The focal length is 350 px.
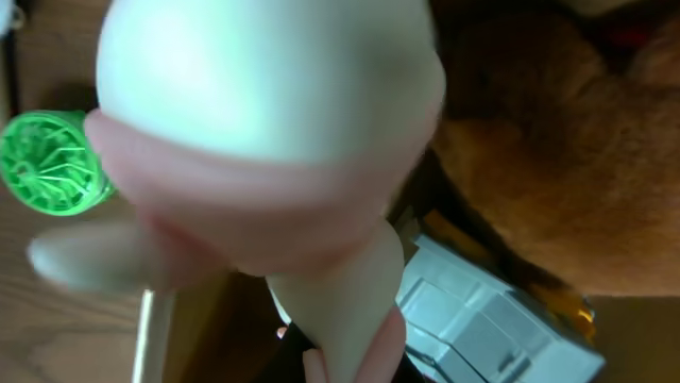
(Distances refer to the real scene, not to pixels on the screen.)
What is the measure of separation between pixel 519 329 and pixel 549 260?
0.025 metres

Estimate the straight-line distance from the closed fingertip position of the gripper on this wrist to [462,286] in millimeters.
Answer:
50

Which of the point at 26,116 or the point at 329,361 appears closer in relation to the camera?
the point at 329,361

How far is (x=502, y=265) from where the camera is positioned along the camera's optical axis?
13.5 centimetres

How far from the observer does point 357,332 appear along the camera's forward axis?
71mm

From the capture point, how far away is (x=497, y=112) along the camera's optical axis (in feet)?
0.341

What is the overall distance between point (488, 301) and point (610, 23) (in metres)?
0.094

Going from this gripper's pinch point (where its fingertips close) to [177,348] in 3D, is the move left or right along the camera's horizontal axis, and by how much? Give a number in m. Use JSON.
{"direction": "left", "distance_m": 0.051}

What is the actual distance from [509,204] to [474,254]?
27 millimetres

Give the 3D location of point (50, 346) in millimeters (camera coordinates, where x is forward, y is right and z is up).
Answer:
(222, -186, -101)

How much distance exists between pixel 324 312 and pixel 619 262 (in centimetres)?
9.4

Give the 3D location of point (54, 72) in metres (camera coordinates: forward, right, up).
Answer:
(0.176, -0.146, 0.060)

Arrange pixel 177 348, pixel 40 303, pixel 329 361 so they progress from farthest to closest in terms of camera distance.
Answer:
pixel 40 303 → pixel 177 348 → pixel 329 361

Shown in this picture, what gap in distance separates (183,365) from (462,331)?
10.1 cm

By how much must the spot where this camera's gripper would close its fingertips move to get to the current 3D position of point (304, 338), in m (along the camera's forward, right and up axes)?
(-0.025, -0.006, 0.005)

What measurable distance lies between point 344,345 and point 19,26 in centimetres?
22.1

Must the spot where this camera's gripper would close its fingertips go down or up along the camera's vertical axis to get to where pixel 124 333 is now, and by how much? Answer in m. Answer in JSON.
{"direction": "down", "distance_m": 0.055}

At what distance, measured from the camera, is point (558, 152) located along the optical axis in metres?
0.099

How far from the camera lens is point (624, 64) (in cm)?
9.4

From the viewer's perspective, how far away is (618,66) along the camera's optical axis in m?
0.095

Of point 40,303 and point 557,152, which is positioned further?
point 40,303

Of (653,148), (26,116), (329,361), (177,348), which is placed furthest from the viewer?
(26,116)

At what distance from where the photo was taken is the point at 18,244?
0.203 meters

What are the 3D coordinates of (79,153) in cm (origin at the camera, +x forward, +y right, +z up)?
(16.1, -12.1, 1.7)

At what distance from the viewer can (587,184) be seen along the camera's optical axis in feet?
0.322

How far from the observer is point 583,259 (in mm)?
109

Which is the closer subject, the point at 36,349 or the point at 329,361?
the point at 329,361
